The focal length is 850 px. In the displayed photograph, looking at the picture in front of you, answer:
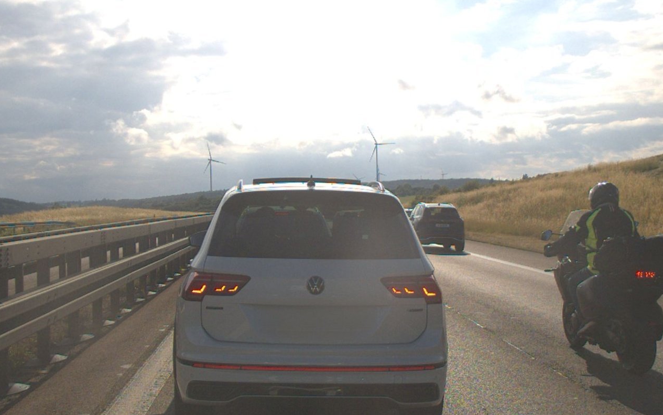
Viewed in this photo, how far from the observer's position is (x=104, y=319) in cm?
1147

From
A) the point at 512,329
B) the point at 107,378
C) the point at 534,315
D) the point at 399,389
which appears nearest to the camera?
the point at 399,389

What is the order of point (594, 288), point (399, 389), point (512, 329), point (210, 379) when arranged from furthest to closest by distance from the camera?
point (512, 329) > point (594, 288) > point (210, 379) > point (399, 389)

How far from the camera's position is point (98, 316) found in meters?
11.4

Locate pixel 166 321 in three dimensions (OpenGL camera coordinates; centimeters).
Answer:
(-217, -143, -1104)

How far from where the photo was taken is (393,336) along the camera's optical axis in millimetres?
5081

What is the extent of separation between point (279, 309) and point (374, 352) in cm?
61

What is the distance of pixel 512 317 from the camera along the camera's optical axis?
38.5 feet

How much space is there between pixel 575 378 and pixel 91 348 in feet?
16.6

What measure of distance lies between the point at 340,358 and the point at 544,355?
4.18m

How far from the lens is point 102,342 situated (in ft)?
31.6

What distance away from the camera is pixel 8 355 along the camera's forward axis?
7.22 m

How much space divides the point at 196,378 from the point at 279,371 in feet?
1.67

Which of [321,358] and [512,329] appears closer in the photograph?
[321,358]

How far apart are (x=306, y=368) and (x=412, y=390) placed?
634mm

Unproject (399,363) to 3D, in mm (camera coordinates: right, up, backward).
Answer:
(404, -882, -5069)

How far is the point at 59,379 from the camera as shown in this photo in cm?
765

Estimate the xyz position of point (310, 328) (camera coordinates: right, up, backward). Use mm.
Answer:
(-130, -709, -5234)

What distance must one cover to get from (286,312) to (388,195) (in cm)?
95

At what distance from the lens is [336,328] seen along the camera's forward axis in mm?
5335

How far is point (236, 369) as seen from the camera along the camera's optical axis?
499 centimetres

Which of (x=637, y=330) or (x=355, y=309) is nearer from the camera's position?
(x=355, y=309)
